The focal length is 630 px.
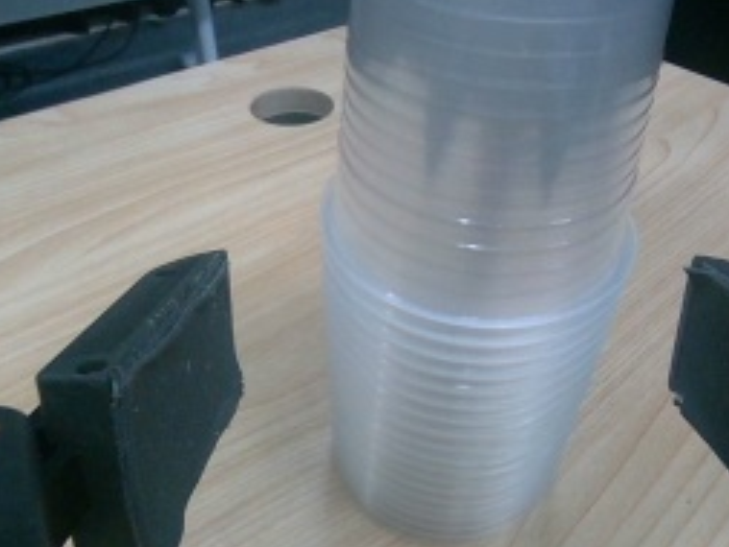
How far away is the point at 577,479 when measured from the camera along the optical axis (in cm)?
19.2

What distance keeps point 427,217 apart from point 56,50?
2151mm

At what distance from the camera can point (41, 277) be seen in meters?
0.26

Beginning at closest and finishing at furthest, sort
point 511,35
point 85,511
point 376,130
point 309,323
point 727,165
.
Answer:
1. point 85,511
2. point 511,35
3. point 376,130
4. point 309,323
5. point 727,165

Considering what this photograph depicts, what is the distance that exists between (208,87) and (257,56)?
0.05 metres

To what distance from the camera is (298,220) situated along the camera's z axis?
0.29 m

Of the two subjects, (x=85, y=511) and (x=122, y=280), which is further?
(x=122, y=280)

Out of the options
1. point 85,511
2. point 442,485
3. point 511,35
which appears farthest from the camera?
point 442,485

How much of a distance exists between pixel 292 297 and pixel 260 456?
0.07 m

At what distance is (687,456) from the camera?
198 millimetres

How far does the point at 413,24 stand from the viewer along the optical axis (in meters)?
0.10

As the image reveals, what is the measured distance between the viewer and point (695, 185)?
0.32 m

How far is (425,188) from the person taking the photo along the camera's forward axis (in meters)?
0.11

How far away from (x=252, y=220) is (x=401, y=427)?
173 mm

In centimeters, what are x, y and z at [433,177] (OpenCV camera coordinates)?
(1.2, -1.7, 10.7)

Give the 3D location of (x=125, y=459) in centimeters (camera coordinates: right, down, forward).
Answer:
(-2.6, 2.0, 6.8)

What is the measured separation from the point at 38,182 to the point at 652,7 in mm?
302

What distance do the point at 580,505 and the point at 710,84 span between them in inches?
13.79

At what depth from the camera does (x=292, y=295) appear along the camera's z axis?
0.26m

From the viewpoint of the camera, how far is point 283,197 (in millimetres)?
308

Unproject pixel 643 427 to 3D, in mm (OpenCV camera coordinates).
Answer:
(95, 52, 206)

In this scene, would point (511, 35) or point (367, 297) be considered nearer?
point (511, 35)
